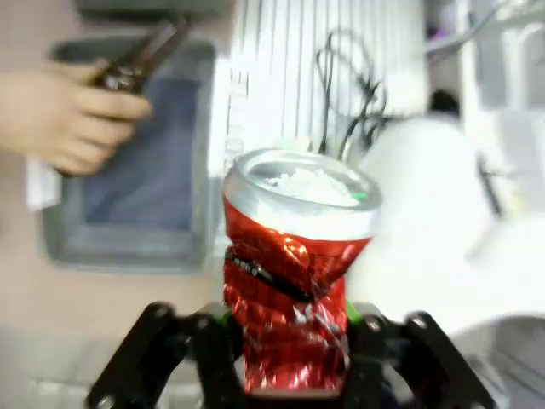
How far does the spot at pixel (89, 128) lie from the point of view of this shot?
1) 44.3 centimetres 2) 10.2 centimetres 3) 21.2 centimetres 4) 4.9 centimetres
3) 21.2 centimetres
Ranking the spot at pixel (373, 378) and the shiny red dented can at (289, 290) by distance from the camera, which comes out farther?
1) the shiny red dented can at (289, 290) 2) the spot at pixel (373, 378)
1) the shiny red dented can at (289, 290)
The spot at pixel (8, 158) vs the spot at pixel (108, 70), which is nearer the lens?
1) the spot at pixel (8, 158) 2) the spot at pixel (108, 70)
2) the spot at pixel (108, 70)
Which has the larger distance to the camera, the spot at pixel (367, 52) or the spot at pixel (93, 102)?
1) the spot at pixel (93, 102) 2) the spot at pixel (367, 52)
2) the spot at pixel (367, 52)
Find the real distance, not the image one, between the spot at pixel (93, 102) and the shiny red dented can at (289, 290).
1) 12.3 centimetres 2) 21.0 centimetres
2) 21.0 centimetres
How far is the spot at pixel (527, 200) from where the picture was taken?
1) 36.4 centimetres 2) 61.8 centimetres
2) 61.8 centimetres
